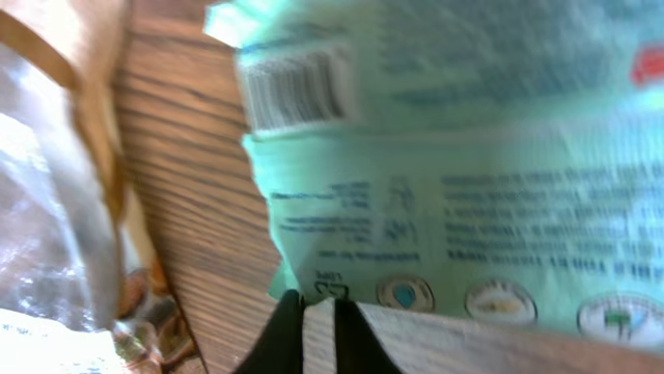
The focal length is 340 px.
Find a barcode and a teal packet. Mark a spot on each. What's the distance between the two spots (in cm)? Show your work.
Barcode: pixel (296, 86), depth ≈ 8.5 cm
Teal packet: pixel (452, 143), depth ≈ 7.9 cm
Gap across the image ≈ 4.0 cm
Depth gap = 8.5 - 7.9 = 0.6 cm
Distance = sqrt(gap across the image^2 + depth gap^2) = sqrt(4.0^2 + 0.6^2) = 4.0 cm
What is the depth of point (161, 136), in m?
0.107
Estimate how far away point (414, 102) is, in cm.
7.8
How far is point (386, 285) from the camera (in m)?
0.090
